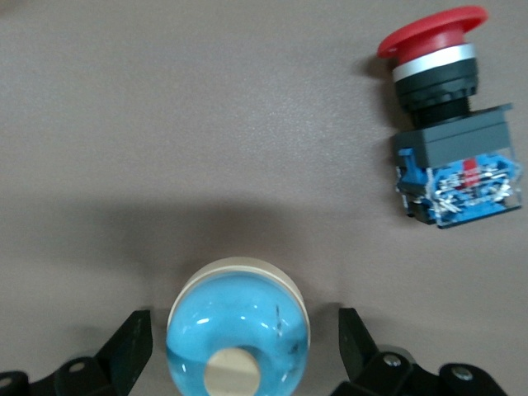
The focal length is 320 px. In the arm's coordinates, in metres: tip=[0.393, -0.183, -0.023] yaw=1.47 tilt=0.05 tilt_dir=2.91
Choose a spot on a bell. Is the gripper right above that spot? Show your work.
Bell: at (239, 322)
Going straight down, the gripper lands at: (244, 315)
Offset right in the picture ≈ 0.001 m
Offset up in the picture ≈ 0.018 m (measured parallel to the ground, though from here the point appears below the landing spot)
Picture right, in the arm's axes = (cos(yaw), sin(yaw)) = (cos(1.47), sin(1.47)) = (0.101, 0.995)
Picture up, in the arm's axes = (-sin(yaw), cos(yaw)) = (-0.995, 0.101)
Move = offset right × picture right + offset up × picture up = 0.001 × (0.101, 0.995) + 0.018 × (-0.995, 0.101) = (-0.018, 0.003) m
Goal = tip + move = (0.393, -0.183) + (-0.018, 0.003) = (0.375, -0.180) m
Distance to move = √((-0.018)² + 0.003²) = 0.018 m
Lined up (within 0.02 m)? 0.018 < 0.02, so yes
